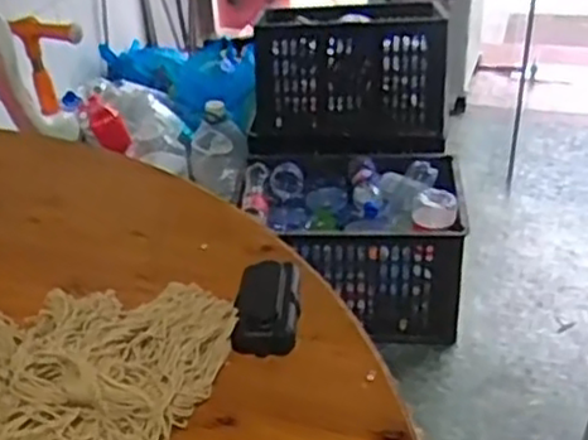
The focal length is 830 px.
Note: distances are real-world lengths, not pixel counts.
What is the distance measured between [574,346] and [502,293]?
8.91 inches

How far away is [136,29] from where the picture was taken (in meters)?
2.835

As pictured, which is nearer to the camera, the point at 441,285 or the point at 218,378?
the point at 218,378

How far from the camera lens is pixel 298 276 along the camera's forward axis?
0.701 metres

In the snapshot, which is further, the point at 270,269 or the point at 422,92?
the point at 422,92

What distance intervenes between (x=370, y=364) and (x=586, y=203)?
5.931 feet

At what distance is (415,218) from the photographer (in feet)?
5.455

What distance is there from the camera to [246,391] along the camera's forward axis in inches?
23.94

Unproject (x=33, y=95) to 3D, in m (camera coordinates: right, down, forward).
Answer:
(-0.510, -0.242, 1.633)

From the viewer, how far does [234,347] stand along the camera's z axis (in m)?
0.643

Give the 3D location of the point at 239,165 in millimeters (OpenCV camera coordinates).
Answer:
(-134, -130, 2033)

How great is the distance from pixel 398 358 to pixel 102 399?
1271 mm

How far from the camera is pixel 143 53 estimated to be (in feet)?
8.830

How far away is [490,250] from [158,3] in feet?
4.704

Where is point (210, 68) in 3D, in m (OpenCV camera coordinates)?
(-0.239, -0.426, 2.397)

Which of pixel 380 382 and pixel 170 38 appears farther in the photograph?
pixel 170 38

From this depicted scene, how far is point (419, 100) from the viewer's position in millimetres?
1960

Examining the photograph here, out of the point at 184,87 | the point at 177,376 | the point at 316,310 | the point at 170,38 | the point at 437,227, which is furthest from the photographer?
the point at 170,38

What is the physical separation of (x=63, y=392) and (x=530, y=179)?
2050 mm

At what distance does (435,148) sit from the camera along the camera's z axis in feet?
6.550

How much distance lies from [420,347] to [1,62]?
101.7 cm

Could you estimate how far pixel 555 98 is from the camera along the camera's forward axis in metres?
2.777

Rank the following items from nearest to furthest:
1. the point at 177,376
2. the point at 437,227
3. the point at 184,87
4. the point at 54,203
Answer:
the point at 177,376 → the point at 54,203 → the point at 437,227 → the point at 184,87
